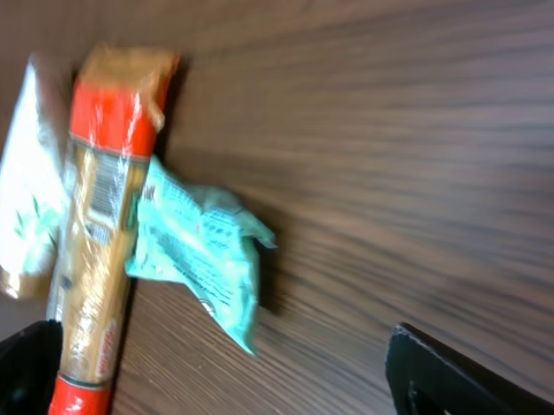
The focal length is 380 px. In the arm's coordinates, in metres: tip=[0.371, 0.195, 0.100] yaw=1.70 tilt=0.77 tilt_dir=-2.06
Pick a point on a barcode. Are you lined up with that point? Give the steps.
Barcode: pixel (111, 174)
Going straight down, the gripper lands at: (359, 277)
Offset right in the image ≈ -0.160 m
Offset up in the image ≈ 0.054 m
Image right, in the arm's axes = (cos(yaw), sin(yaw)) = (cos(1.70), sin(1.70)) = (-0.129, 0.992)
Image up, in the arm's axes = (-sin(yaw), cos(yaw)) = (-0.992, -0.129)
Move = offset right * image right + offset up * image up = -0.160 * (-0.129, 0.992) + 0.054 * (-0.992, -0.129) = (-0.033, -0.166) m
Target = tip + move = (0.371, 0.195) + (-0.033, -0.166) = (0.338, 0.029) m
Length of the move = sqrt((-0.033)^2 + (-0.166)^2) = 0.169 m
Lined up (within 0.02 m)? 0.169 >= 0.02, so no
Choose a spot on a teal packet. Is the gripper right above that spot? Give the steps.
Teal packet: pixel (197, 231)
Going straight down, the gripper lands at: (359, 277)
Offset right in the image ≈ -0.075 m
Offset up in the image ≈ 0.020 m
Image right, in the arm's axes = (cos(yaw), sin(yaw)) = (cos(1.70), sin(1.70)) = (-0.129, 0.992)
Image up, in the arm's axes = (-sin(yaw), cos(yaw)) = (-0.992, -0.129)
Move = offset right * image right + offset up * image up = -0.075 * (-0.129, 0.992) + 0.020 * (-0.992, -0.129) = (-0.010, -0.077) m
Target = tip + move = (0.371, 0.195) + (-0.010, -0.077) = (0.361, 0.118) m
Length of the move = sqrt((-0.010)^2 + (-0.077)^2) = 0.078 m
Lined up (within 0.02 m)? 0.078 >= 0.02, so no
